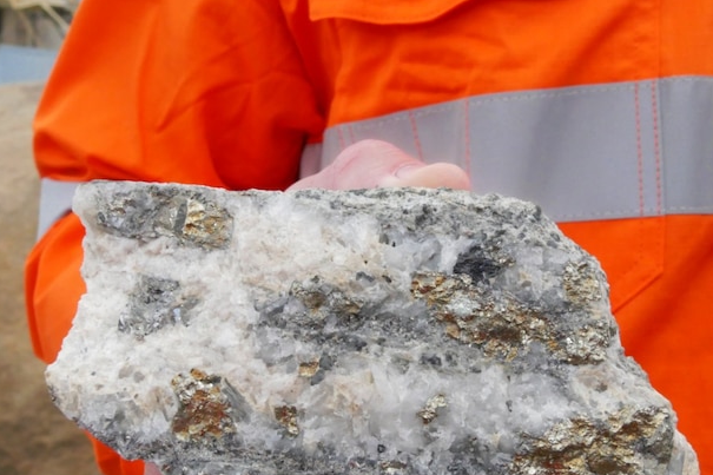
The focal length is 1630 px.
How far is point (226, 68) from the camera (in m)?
0.58
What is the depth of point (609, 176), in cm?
52.0
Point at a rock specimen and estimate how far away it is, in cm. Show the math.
Position in the image: (368, 356)
Endpoints: (85, 299), (674, 422)
Apparent span = √((674 - 85)² + (422 - 299)²) = 602 px
Actual span ≈ 15.3 cm
Depth = focal length × actual span / apparent span = 1630 × 15.3 / 602 = 41.4 cm
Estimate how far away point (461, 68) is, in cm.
53.3
